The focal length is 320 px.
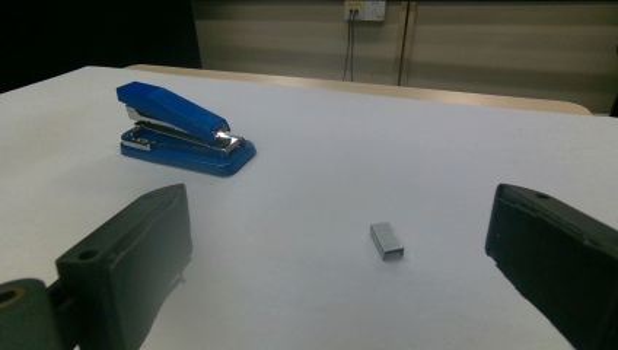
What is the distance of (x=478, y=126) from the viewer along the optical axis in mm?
321

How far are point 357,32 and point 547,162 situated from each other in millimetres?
1272

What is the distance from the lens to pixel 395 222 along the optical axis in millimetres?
215

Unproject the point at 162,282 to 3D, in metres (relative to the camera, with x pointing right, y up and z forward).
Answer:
(-0.035, -0.026, 0.076)

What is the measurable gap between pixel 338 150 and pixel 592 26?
1376mm

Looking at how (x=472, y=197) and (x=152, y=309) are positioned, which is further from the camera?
(x=472, y=197)

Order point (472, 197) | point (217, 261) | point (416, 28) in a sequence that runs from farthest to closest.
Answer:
point (416, 28), point (472, 197), point (217, 261)

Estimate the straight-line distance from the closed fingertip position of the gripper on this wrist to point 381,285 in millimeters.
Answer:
89

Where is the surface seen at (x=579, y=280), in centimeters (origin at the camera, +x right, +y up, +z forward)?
(5.5, -2.2, 6.4)

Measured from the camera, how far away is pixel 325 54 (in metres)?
1.442

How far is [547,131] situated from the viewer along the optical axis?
0.997ft

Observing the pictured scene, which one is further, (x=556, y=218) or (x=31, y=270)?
(x=31, y=270)

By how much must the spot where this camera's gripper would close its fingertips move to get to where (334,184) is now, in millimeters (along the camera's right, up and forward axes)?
(12, -1, 140)

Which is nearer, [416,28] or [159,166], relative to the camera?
[159,166]

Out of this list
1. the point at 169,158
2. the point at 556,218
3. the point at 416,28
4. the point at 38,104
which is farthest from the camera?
the point at 416,28

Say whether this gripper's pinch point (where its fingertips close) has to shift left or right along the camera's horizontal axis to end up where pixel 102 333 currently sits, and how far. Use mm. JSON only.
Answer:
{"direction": "left", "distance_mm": 47}

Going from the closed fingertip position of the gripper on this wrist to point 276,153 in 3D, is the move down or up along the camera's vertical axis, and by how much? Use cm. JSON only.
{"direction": "up", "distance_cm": 2.6}

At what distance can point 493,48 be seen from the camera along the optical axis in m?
1.259

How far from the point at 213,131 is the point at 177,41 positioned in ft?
3.672

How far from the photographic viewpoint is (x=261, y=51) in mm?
1533

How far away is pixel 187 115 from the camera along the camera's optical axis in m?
0.272

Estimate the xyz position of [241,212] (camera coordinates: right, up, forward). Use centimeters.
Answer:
(-4.9, -2.7, 23.0)

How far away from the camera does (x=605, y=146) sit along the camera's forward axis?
0.914 ft

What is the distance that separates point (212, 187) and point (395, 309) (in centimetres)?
16.6

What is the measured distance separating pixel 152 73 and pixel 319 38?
40.87 inches

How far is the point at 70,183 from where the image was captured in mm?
272

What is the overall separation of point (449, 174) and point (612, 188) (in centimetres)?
11.2
